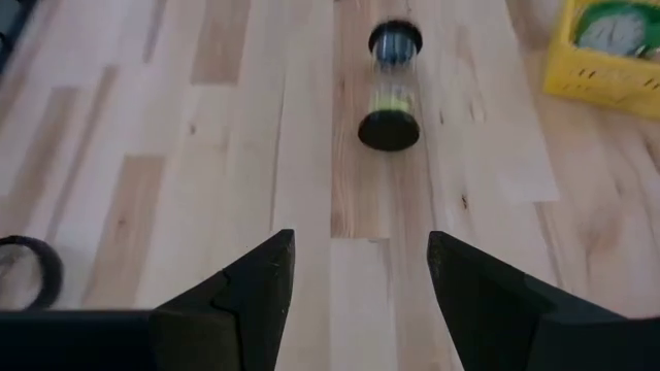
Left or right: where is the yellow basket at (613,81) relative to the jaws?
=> right
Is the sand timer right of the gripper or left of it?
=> right
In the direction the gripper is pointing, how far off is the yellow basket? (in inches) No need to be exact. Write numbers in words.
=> seven inches
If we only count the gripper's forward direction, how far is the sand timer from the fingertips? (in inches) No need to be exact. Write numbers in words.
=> six inches
